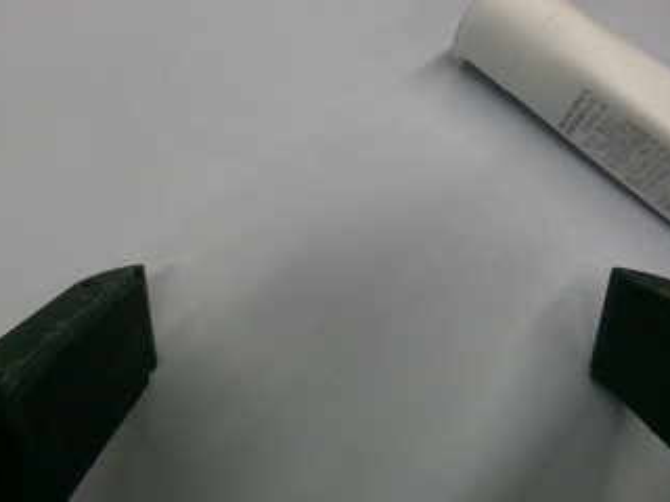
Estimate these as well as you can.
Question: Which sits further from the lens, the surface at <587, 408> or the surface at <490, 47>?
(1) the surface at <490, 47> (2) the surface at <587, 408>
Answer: 1

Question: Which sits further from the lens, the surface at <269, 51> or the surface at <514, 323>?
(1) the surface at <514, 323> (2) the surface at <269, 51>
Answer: 2

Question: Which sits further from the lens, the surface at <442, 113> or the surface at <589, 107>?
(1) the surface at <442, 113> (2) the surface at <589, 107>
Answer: 1

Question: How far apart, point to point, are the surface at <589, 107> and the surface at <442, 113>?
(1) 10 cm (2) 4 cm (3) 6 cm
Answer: 2

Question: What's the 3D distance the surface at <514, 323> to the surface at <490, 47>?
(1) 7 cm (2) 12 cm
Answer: 1

